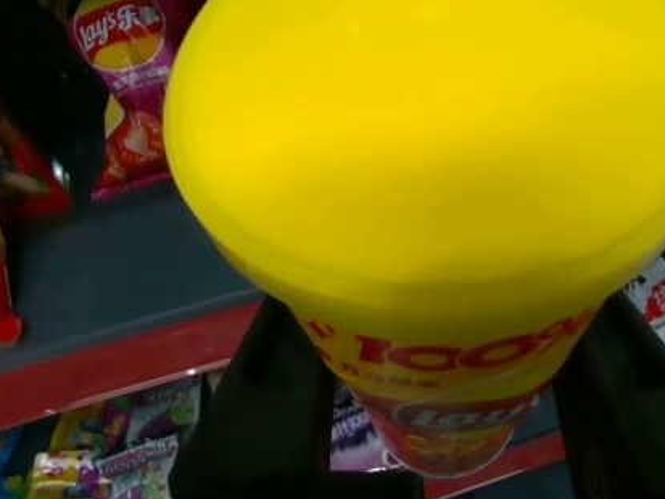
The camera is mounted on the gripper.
(1) the camera and the surface at (13,316) less than 60 cm apart?
Solution: Yes.
(2) Give me the depth of the surface at (105,192). In cm, please.
Solution: Approx. 50.5 cm.
(3) the depth at the surface at (90,293)? In cm, please.
Solution: Approx. 41.7 cm.
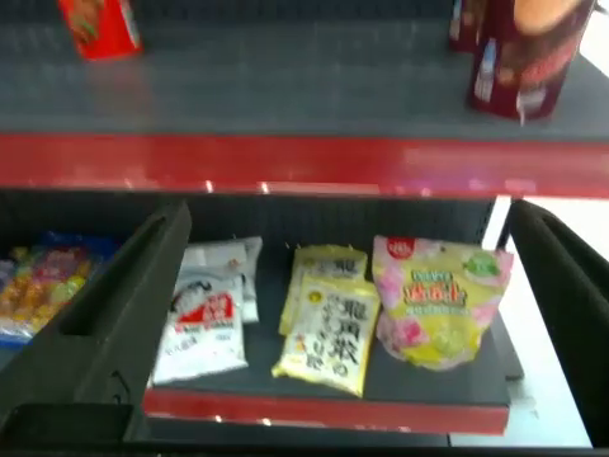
(4) the camera and the bags located at (331,317) less than 33 cm apart?
Solution: No.
(5) Give me the depth of the surface at (552,419). In cm, please.
Solution: Approx. 105.5 cm.
(6) the depth at the surface at (537,161)? In cm, please.
Solution: Approx. 29.3 cm.
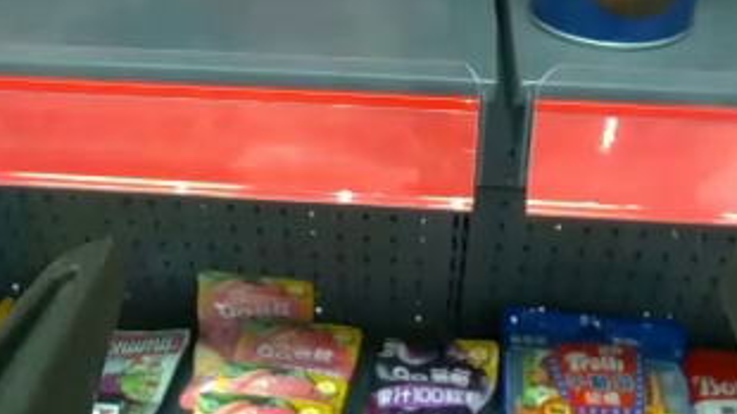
(7) the camera and the surface at (595,98) less than 50 cm apart?
Solution: Yes.
(8) Give me the depth of the surface at (431,79). In cm, please.
Solution: Approx. 27.8 cm.
(9) the depth at the surface at (20,41)? In cm, please.
Solution: Approx. 31.3 cm.
